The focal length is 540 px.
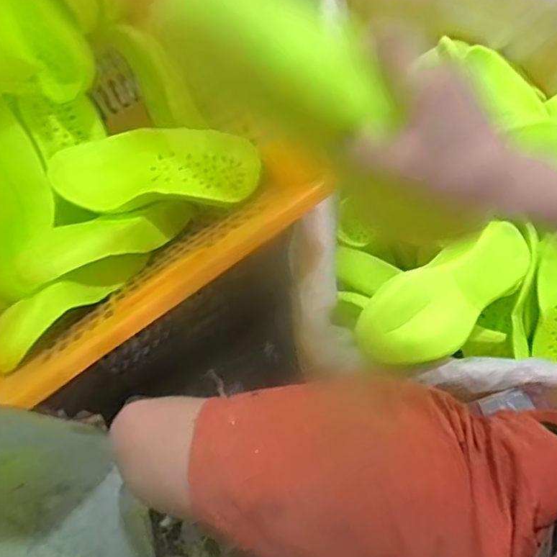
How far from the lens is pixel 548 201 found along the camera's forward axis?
34.7 cm

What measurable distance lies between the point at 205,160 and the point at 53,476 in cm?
45.2

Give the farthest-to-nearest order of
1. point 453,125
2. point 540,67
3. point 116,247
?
point 540,67 → point 116,247 → point 453,125

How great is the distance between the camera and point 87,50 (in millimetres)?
796

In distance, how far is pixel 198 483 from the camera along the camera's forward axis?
447mm

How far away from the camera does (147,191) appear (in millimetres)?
781

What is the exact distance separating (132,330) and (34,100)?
0.432 meters

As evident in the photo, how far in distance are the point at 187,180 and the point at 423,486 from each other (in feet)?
1.758

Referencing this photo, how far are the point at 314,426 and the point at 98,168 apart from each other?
1.732 ft

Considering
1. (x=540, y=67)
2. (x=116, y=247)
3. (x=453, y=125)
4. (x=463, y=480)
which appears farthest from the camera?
(x=540, y=67)

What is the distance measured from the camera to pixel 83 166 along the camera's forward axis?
80.1 cm

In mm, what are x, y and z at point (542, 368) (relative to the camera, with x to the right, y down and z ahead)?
(327, 112, 645)

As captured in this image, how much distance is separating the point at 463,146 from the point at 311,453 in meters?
0.263

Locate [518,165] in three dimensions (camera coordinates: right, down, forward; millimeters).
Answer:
(155, -73, 348)

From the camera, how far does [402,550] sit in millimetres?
408

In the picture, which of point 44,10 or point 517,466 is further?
point 44,10

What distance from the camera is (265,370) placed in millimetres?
1063

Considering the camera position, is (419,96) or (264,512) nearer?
(419,96)

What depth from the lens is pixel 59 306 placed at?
0.693 meters

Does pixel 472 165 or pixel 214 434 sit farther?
pixel 214 434

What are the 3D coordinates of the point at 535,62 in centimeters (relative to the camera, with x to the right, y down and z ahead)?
(46.3, -38.5, 97.9)

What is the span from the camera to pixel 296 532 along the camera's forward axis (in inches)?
16.81

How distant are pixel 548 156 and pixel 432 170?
512 mm
